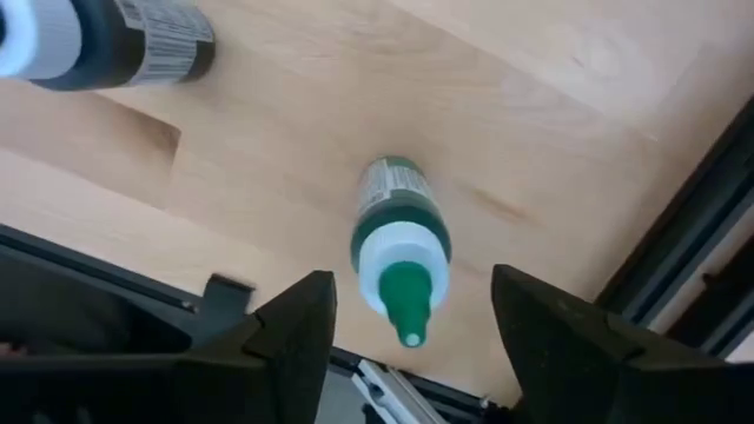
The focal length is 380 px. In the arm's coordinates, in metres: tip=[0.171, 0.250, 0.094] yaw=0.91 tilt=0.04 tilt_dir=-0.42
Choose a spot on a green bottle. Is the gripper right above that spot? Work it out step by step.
Green bottle: at (401, 236)
Spot straight below the gripper: (415, 278)
Offset right in the picture ≈ -0.004 m
Offset up in the picture ≈ 0.011 m
Picture right, in the arm's axes = (cos(yaw), sin(yaw)) = (cos(0.91), sin(0.91)) = (0.614, 0.790)
Picture up, in the arm's axes = (-sin(yaw), cos(yaw)) = (-0.790, 0.614)
Move = offset right × picture right + offset up × picture up = -0.004 × (0.614, 0.790) + 0.011 × (-0.790, 0.614) = (-0.011, 0.004) m
Target = tip + move = (0.171, 0.250) + (-0.011, 0.004) = (0.160, 0.254) m
Distance to move = √((-0.011)² + 0.004²) = 0.012 m
Lined up (within 0.02 m)? 0.012 < 0.02, so yes
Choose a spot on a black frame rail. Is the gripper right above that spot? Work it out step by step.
Black frame rail: at (695, 236)
Spot straight below the gripper: (415, 278)
Offset right in the picture ≈ 0.151 m
Offset up in the picture ≈ -0.023 m (as if seen from straight overhead; perspective puts the point's pixel above the landing spot)
Picture right, in the arm's axes = (cos(yaw), sin(yaw)) = (cos(0.91), sin(0.91)) = (0.614, 0.790)
Picture up, in the arm's axes = (-sin(yaw), cos(yaw)) = (-0.790, 0.614)
Move = offset right × picture right + offset up × picture up = 0.151 × (0.614, 0.790) + (-0.023) × (-0.790, 0.614) = (0.111, 0.105) m
Target = tip + move = (0.171, 0.250) + (0.111, 0.105) = (0.282, 0.355) m
Distance to move = √(0.111² + 0.105²) = 0.153 m
Lined up (within 0.02 m)? 0.153 ≥ 0.02, so no
